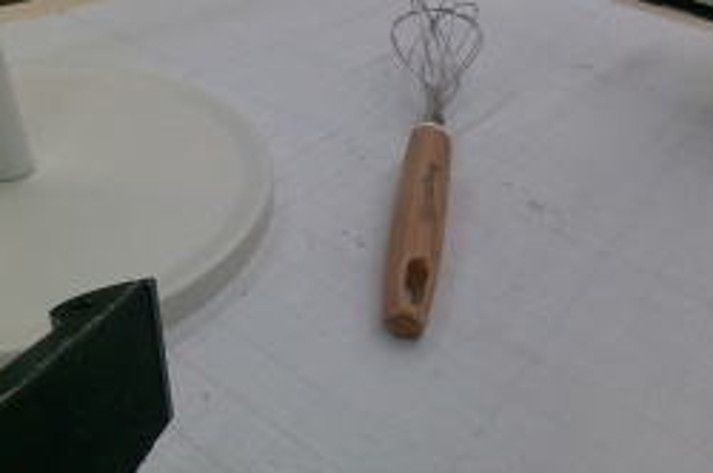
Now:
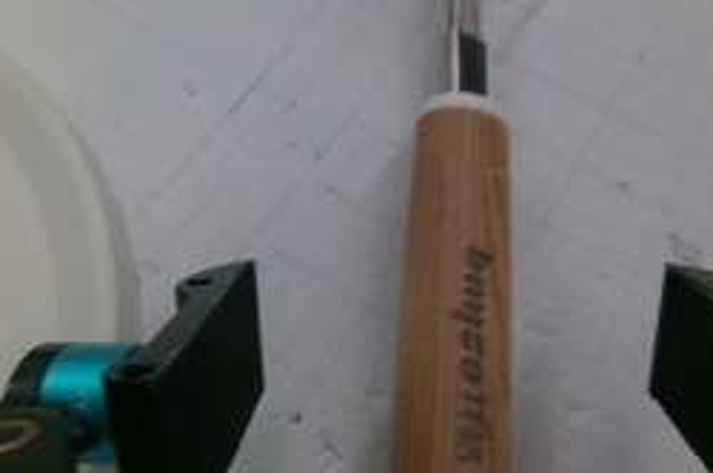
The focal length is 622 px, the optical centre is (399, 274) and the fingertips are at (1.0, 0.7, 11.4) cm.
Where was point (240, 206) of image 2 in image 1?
[325, 168]
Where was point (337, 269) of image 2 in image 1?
[369, 192]
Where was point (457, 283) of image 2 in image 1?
[424, 174]
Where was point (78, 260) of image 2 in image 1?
[255, 165]
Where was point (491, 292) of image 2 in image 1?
[438, 178]
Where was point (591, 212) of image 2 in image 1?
[491, 190]
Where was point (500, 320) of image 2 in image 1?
[441, 189]
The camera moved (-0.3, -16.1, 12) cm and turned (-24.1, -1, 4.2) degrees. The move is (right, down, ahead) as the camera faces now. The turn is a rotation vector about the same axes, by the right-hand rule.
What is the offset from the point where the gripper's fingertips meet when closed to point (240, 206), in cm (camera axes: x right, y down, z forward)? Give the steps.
Same point in image 1: (325, 168)
Lens distortion: small
Without the rotation = (325, 168) rotated by (24.1, 1, -4.2) degrees = (304, -134)
Shift in y = -134 − 206 = -340 px
Pixels from centre = -134 − 274 = -408 px
Depth = (focal length × move down − pixels from centre × move ahead) ÷ shift = (622 × (-16.1) − (-408) × 12) ÷ (-340) = (-10014.2 − (-4896)) ÷ (-340) = -5118.2 ÷ (-340) = 15.1 cm
Right of the camera = (x − centre x) × depth ÷ focal length = (240 − 399) × 15.1 ÷ 622 = -3.9 cm
Down from the camera = (y − centre y) × depth ÷ focal length = (206 − 274) × 15.1 ÷ 622 = -1.7 cm
From the fingertips = (right, down, depth) − fingertips = (-3.9, -1.7, 15.1) − (1.0, 0.7, 11.4) = (-4.9, -2.4, 3.7) cm
Is that point where the fingertips would close? no
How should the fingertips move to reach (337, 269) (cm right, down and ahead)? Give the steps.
Same point in image 1: (369, 192)
Lens distortion: small
Without the rotation = (369, 192) rotated by (24.1, 1, -4.2) degrees = (358, -106)
Shift in y = -106 − 269 = -375 px
Pixels from centre = -106 − 274 = -380 px
Depth = (focal length × move down − pixels from centre × move ahead) ÷ shift = (622 × (-16.1) − (-380) × 12) ÷ (-375) = (-10014.2 − (-4560)) ÷ (-375) = -5454.2 ÷ (-375) = 14.5 cm
Right of the camera = (x − centre x) × depth ÷ focal length = (337 − 399) × 14.5 ÷ 622 = -1.4 cm
Down from the camera = (y − centre y) × depth ÷ focal length = (269 − 274) × 14.5 ÷ 622 = -0.1 cm
From the fingertips = (right, down, depth) − fingertips = (-1.4, -0.1, 14.5) − (1.0, 0.7, 11.4) = (-2.4, -0.8, 3.1) cm
Is that point where the fingertips would close? no
